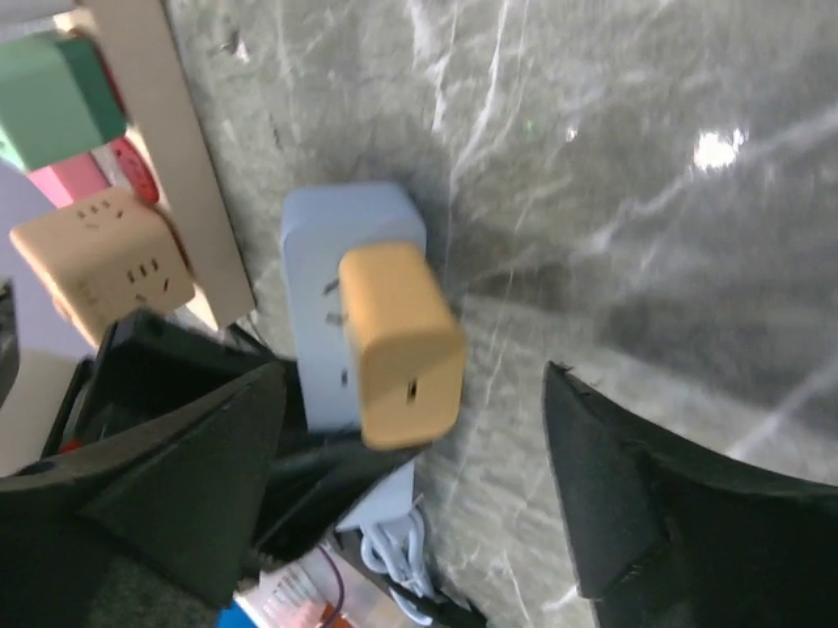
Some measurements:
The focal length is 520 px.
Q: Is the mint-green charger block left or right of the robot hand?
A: left
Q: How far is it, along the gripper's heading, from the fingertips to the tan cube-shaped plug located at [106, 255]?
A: 9.0 cm
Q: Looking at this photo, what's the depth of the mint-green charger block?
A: 19.9 cm
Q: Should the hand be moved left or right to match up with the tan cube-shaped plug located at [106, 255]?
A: left
